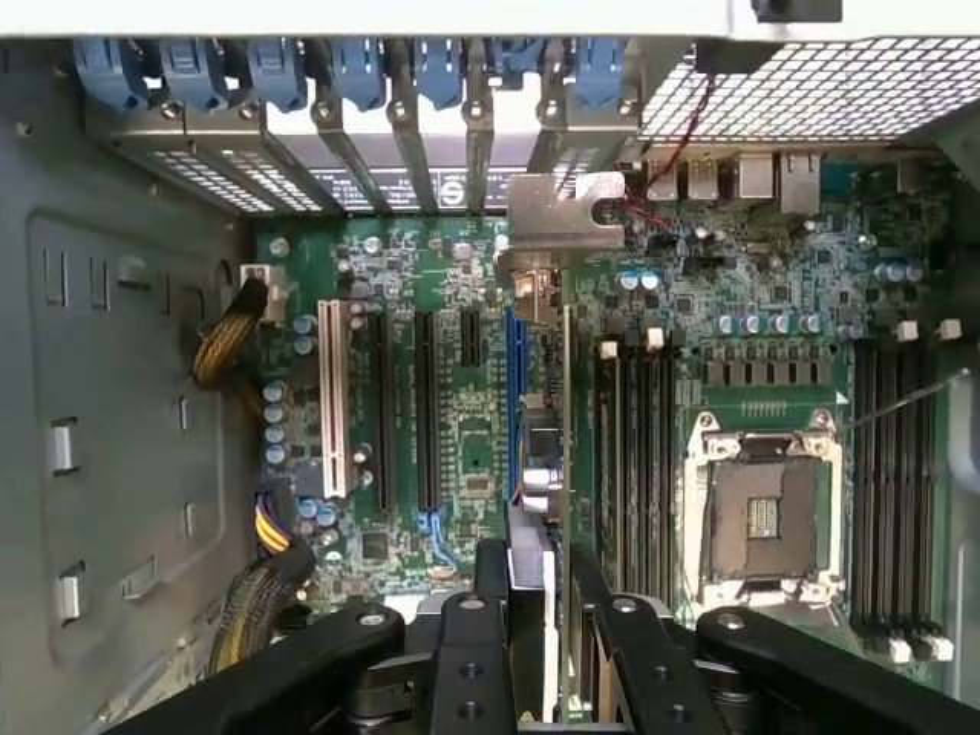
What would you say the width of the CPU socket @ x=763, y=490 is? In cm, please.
7.6 cm.
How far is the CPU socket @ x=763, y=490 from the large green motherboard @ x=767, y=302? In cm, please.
8.8 cm.
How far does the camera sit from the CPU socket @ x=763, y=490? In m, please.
0.279 m.
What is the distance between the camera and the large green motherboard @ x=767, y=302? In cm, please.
27.7 cm.
